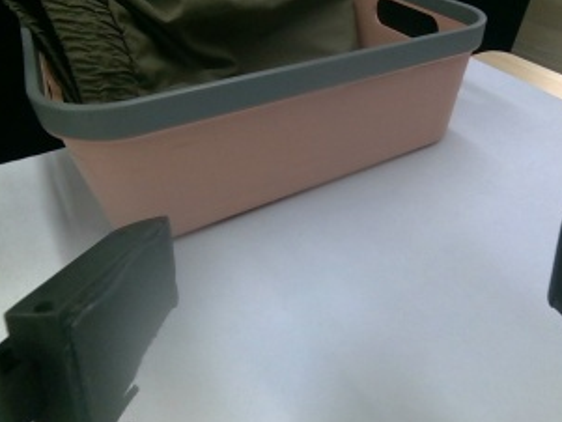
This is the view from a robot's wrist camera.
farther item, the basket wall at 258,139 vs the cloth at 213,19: cloth
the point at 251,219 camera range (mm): 252
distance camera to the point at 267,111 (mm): 208
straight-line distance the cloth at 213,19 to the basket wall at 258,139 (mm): 141
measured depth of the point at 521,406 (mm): 158
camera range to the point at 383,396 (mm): 168
